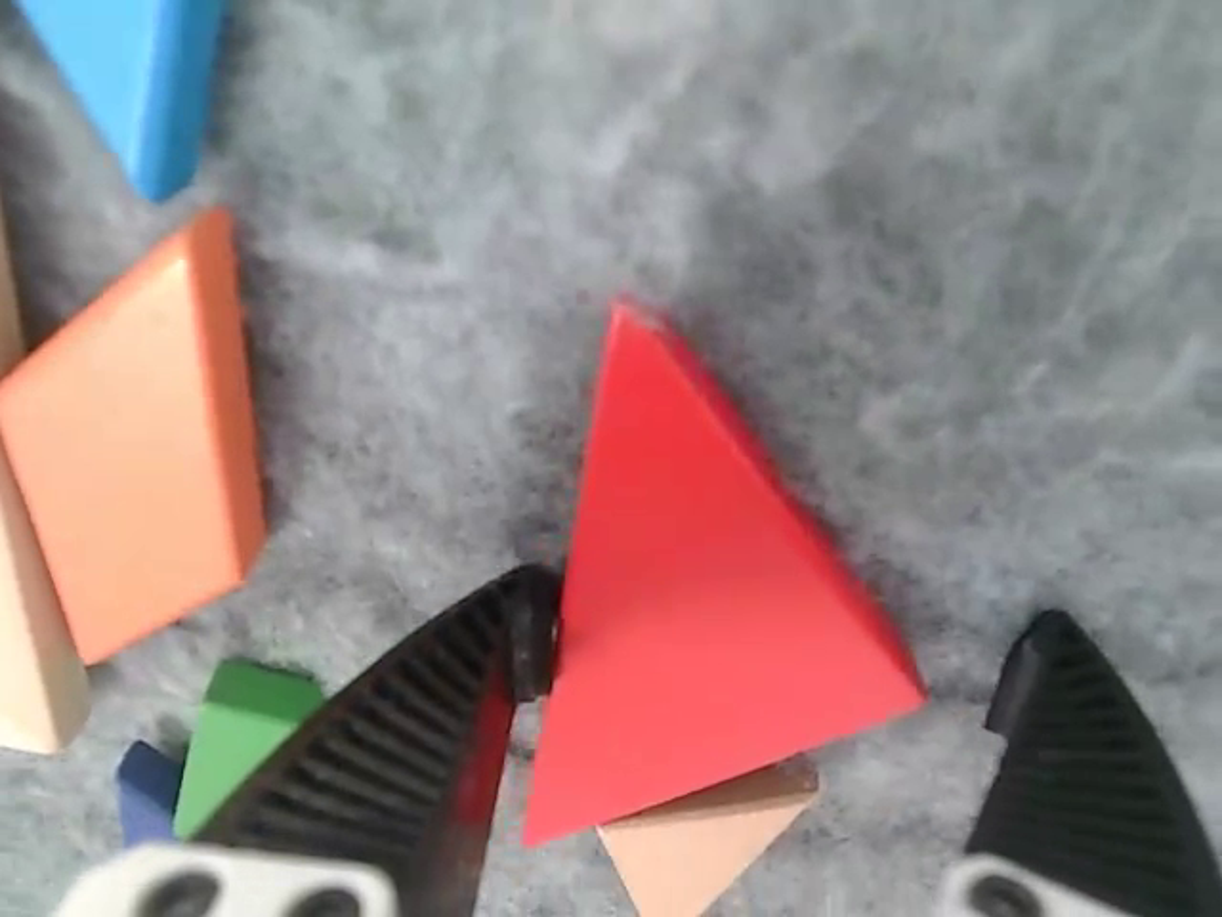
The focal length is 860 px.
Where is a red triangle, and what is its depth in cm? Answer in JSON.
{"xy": [722, 644], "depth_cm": 11.1}
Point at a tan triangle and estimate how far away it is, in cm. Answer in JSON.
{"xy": [718, 830], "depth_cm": 13.7}
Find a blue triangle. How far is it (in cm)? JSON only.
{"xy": [134, 58], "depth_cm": 7.8}
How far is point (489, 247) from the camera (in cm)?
9.1
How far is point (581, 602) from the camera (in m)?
0.11
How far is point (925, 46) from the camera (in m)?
0.08
